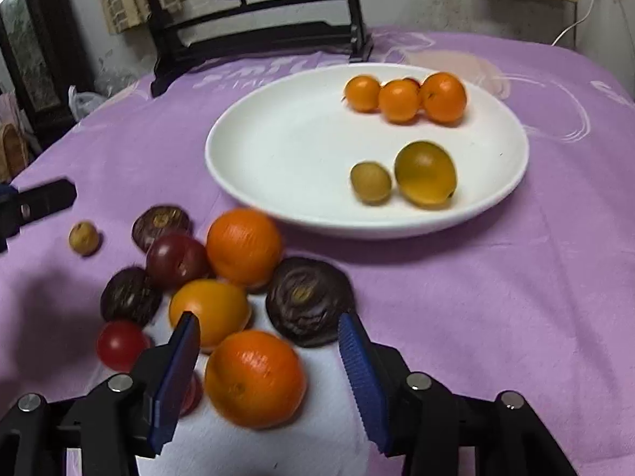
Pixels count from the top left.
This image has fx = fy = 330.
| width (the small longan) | 1.0 inches. |
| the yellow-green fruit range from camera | 6.9 inches. |
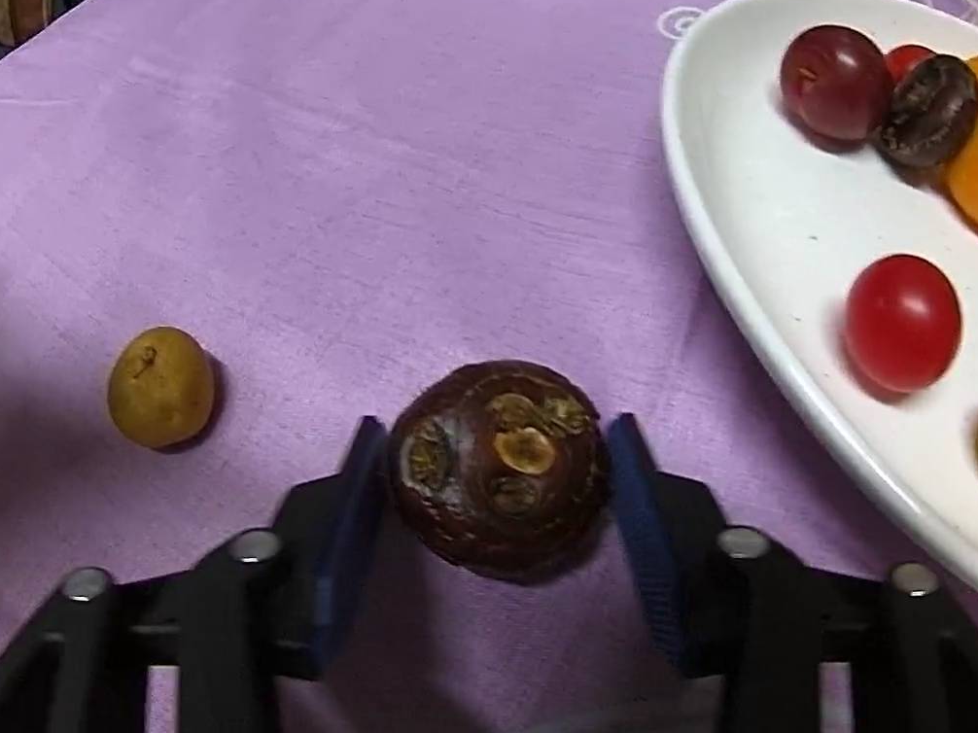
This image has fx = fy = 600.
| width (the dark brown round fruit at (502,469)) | 1.5 inches. |
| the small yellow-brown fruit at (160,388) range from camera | 4.5 inches. |
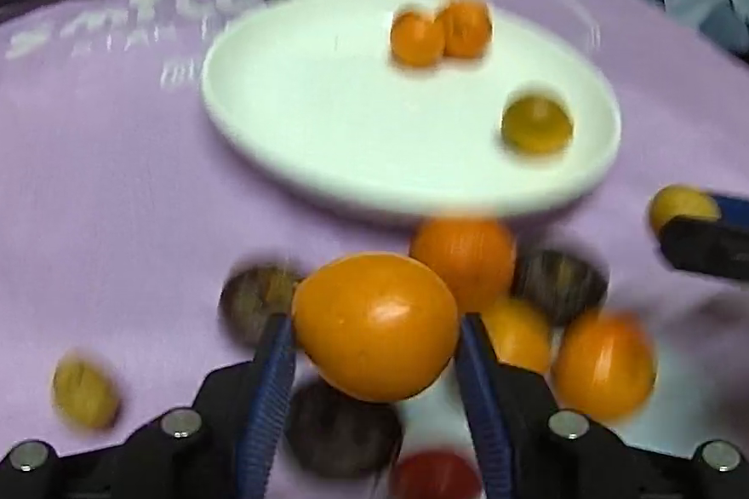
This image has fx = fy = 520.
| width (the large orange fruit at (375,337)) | 1.3 inches. |
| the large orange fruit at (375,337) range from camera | 4.1 inches. |
